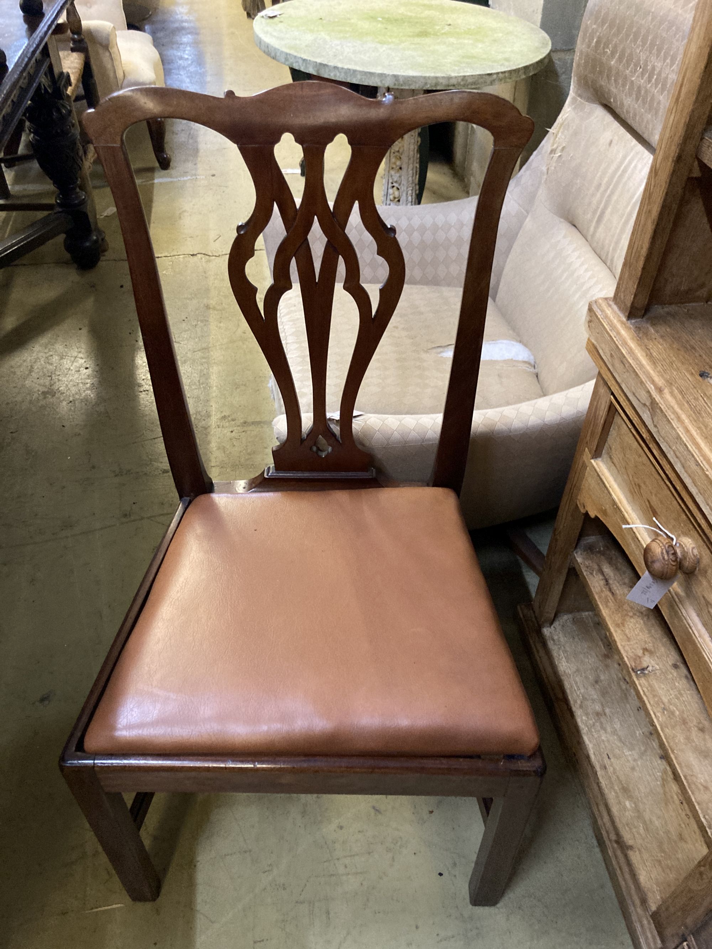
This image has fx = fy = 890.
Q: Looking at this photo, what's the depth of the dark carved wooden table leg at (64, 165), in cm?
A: 225.0 centimetres
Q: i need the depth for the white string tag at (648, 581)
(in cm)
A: 92.4 centimetres
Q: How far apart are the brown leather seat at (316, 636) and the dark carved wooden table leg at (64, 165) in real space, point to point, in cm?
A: 173.3 centimetres
